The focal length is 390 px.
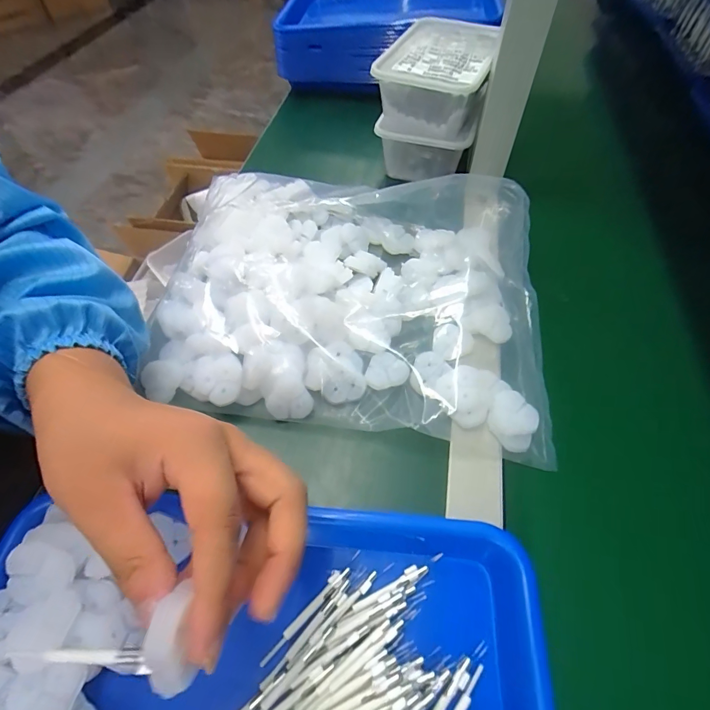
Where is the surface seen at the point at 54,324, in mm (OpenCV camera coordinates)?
(-177, -18, 231)

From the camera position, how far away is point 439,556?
0.260 metres

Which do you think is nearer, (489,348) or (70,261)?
(70,261)

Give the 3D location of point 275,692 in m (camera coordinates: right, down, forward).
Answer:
(-0.045, 0.190, 0.220)

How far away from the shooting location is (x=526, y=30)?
0.310 metres

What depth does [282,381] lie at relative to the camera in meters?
0.311

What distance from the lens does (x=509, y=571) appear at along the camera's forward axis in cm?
24.3

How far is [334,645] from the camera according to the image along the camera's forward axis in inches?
9.04

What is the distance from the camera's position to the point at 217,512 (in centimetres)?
16.4

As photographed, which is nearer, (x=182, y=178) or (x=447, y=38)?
(x=447, y=38)

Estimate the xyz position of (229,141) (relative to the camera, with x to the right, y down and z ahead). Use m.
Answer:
(-0.323, -0.548, 1.004)

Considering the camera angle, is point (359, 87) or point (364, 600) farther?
point (359, 87)

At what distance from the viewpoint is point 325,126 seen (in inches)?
24.58

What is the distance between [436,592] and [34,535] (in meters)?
0.247

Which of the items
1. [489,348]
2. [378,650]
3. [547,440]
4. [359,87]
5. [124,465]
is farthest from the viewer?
[359,87]

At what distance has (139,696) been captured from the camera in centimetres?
22.2

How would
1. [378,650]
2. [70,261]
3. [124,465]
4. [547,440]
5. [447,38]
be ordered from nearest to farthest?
[124,465] < [378,650] < [70,261] < [547,440] < [447,38]

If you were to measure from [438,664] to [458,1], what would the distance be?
0.826 m

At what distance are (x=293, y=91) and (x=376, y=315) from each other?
488 mm

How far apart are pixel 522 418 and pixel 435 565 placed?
12.7cm

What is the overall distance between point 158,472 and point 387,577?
0.534 feet

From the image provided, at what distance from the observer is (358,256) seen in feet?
1.281

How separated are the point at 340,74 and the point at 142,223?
0.486 m
